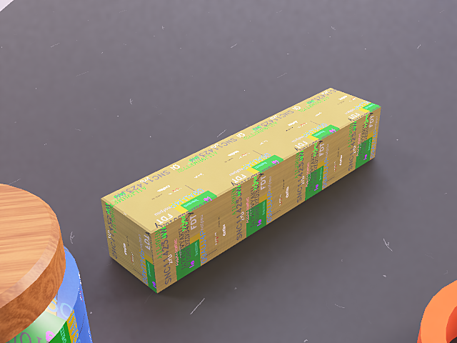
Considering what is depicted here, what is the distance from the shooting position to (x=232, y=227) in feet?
1.09

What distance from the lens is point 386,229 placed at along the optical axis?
351 millimetres

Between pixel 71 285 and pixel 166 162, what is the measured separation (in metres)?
0.24

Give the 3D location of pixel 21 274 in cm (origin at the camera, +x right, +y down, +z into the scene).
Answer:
(-5.2, 2.6, 15.7)

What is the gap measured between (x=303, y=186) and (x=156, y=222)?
10.8cm

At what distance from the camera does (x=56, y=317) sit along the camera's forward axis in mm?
169

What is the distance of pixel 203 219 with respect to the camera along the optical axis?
1.026ft

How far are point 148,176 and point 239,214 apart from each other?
0.173ft

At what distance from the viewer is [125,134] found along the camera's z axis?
451 mm

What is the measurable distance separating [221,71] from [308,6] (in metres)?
0.20

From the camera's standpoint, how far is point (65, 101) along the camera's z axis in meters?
0.50

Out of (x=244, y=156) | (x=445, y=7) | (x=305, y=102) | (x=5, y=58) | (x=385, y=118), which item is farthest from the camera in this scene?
(x=445, y=7)

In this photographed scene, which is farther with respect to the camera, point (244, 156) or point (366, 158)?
point (366, 158)

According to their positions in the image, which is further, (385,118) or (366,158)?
(385,118)

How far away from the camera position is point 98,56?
1.906 feet

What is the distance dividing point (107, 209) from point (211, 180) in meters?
0.06

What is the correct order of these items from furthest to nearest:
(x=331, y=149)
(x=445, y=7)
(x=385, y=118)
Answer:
(x=445, y=7) > (x=385, y=118) > (x=331, y=149)

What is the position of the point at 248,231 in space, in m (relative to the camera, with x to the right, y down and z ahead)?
(0.011, 0.033, 0.345)

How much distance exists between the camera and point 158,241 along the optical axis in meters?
0.30

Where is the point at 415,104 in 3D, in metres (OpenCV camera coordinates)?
(0.146, -0.052, 0.485)

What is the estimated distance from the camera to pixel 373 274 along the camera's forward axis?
319 mm

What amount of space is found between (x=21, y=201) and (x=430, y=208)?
0.26m

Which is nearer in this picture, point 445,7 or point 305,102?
point 305,102
